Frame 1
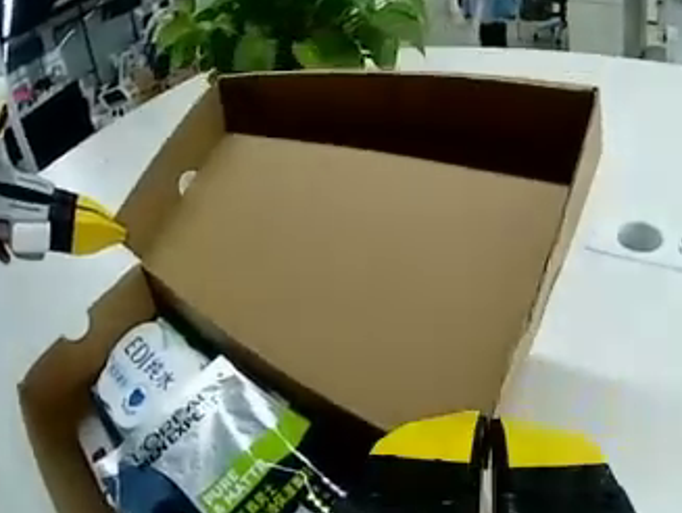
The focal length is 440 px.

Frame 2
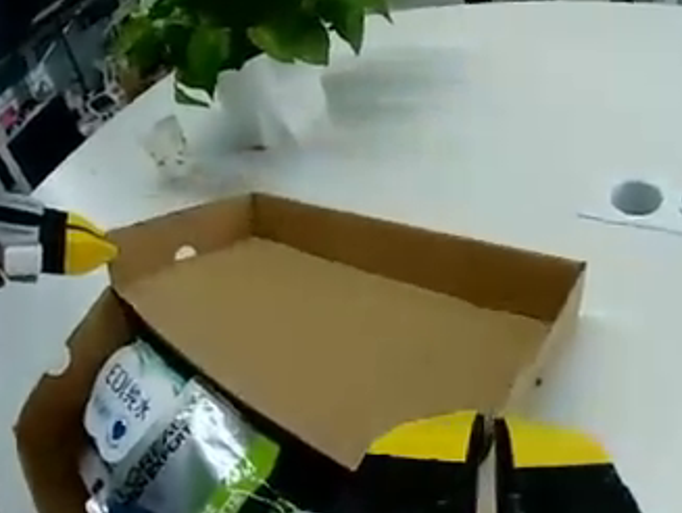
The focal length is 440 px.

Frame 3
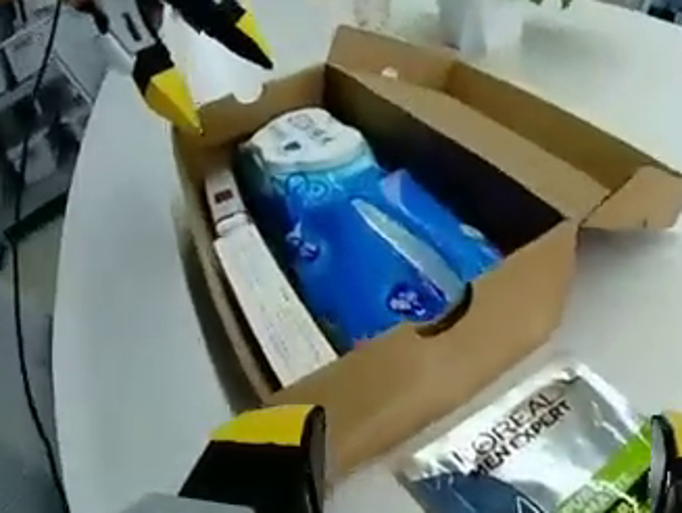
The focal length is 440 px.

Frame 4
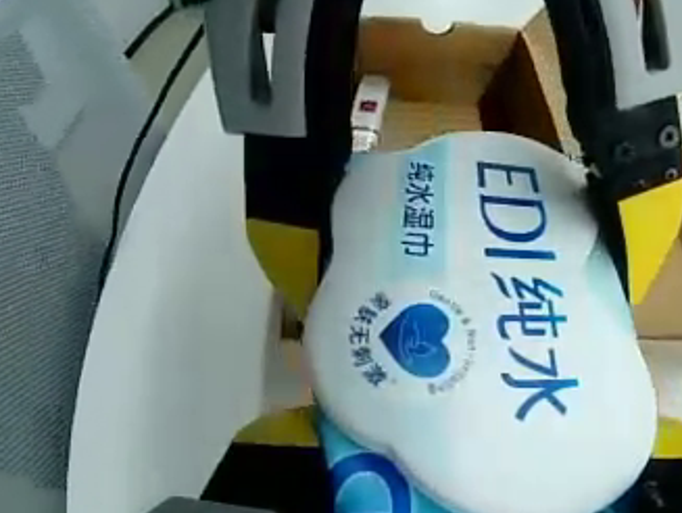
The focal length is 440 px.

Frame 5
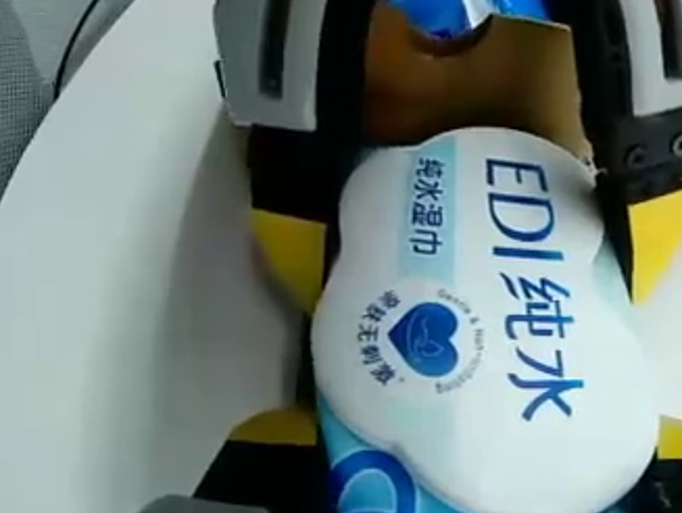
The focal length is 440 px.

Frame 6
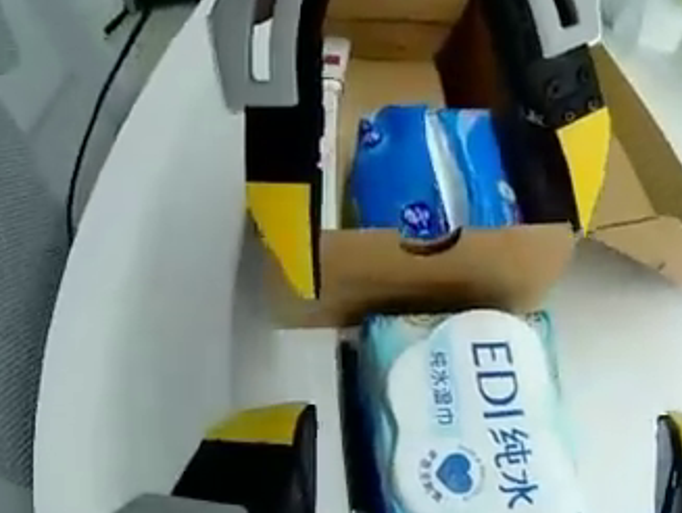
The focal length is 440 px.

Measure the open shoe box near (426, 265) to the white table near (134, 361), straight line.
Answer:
188 millimeters
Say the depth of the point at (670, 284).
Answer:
262 millimeters
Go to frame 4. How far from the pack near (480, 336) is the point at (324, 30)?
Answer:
72 millimeters
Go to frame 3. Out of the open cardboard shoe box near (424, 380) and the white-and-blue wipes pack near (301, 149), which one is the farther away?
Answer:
the white-and-blue wipes pack
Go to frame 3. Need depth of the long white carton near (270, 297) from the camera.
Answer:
217 millimeters
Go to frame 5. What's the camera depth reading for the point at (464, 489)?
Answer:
68 millimeters
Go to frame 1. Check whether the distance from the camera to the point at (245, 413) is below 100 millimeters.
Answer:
nope
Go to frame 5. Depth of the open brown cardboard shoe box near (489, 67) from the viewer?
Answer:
129 millimeters
